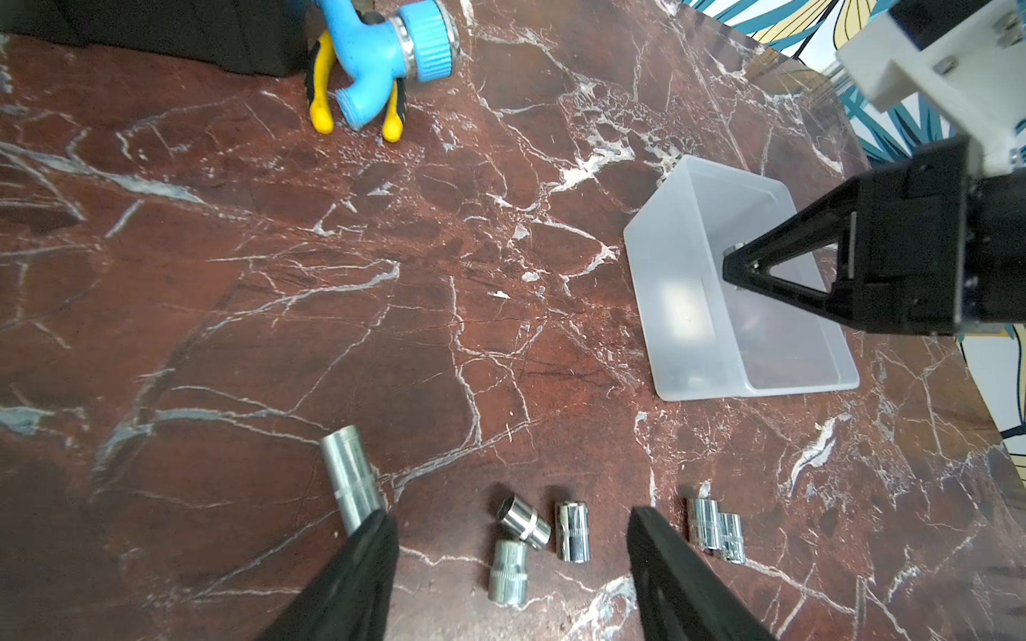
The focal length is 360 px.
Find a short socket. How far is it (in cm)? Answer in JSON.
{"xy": [521, 522], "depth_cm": 17.8}
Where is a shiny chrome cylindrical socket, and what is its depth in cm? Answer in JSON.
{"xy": [354, 484], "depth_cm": 15.5}
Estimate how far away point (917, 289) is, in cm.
13.8
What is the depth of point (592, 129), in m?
0.319
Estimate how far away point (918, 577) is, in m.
0.299
